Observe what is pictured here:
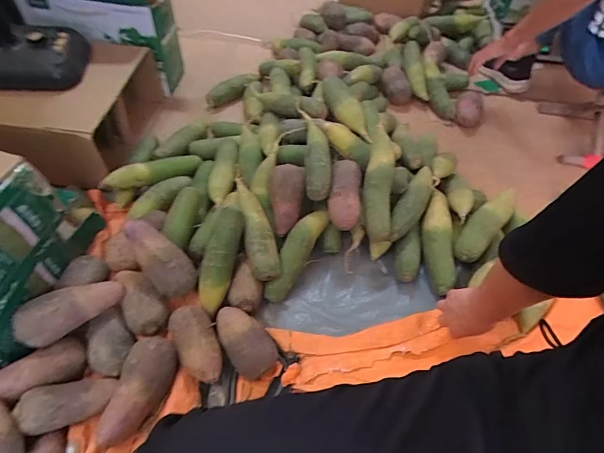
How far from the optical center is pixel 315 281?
80.4cm

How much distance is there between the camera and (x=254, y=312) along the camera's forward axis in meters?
0.75

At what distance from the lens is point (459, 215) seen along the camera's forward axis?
812mm

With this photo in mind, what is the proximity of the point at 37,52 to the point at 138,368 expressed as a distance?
2.430 feet

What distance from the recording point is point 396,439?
291 mm

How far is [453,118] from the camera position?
1140 millimetres

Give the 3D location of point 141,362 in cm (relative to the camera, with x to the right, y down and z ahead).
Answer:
(-25.0, 21.2, 60.2)

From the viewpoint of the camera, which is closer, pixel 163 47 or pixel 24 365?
pixel 24 365

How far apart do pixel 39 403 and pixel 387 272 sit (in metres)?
0.64

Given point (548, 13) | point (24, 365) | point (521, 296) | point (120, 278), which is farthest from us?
point (548, 13)

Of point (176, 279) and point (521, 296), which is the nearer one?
point (521, 296)

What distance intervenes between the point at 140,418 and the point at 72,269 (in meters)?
0.31

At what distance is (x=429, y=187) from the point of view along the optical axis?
32.49 inches

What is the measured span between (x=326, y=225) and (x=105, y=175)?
20.34 inches

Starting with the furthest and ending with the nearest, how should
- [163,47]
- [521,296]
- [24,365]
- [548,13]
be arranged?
[163,47] → [548,13] → [24,365] → [521,296]

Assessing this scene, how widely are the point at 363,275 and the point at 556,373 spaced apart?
0.49 meters

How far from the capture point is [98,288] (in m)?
0.67

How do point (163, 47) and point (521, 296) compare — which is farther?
point (163, 47)

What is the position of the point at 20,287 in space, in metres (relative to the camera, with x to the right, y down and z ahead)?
(-0.462, 0.100, 0.633)

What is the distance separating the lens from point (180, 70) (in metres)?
1.21

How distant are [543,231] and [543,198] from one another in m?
0.64

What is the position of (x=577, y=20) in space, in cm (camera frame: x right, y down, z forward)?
(64.0, -47.9, 89.6)

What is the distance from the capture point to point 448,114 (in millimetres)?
1136
